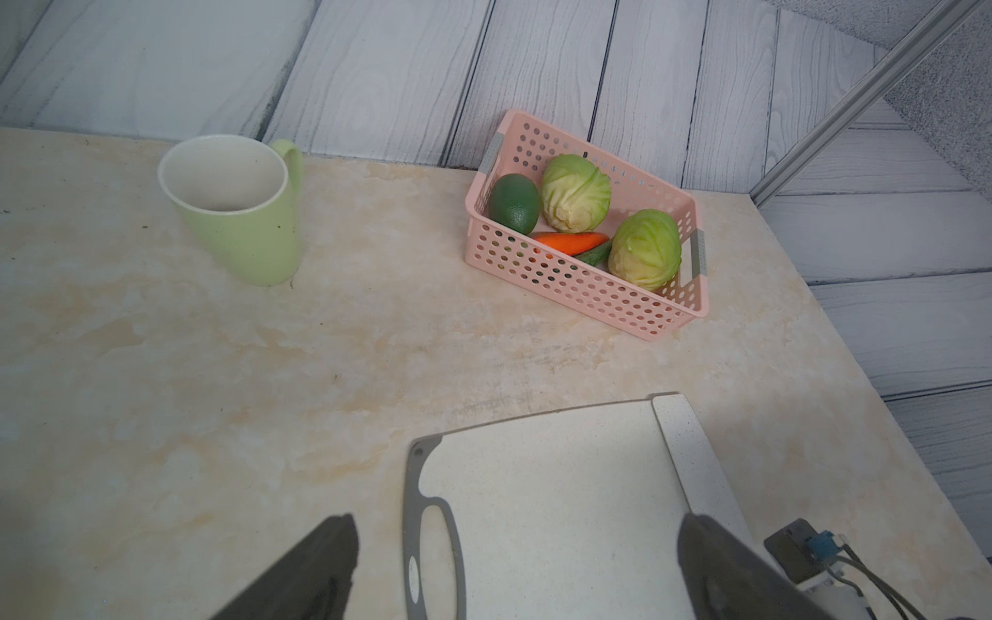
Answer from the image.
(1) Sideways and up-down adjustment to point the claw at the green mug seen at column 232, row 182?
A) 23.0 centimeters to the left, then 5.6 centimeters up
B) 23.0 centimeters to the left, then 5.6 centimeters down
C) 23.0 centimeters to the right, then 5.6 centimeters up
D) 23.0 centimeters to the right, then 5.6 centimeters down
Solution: A
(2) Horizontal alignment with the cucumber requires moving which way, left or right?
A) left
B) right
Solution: B
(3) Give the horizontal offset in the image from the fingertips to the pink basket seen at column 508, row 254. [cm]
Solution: 0.3 centimeters to the right
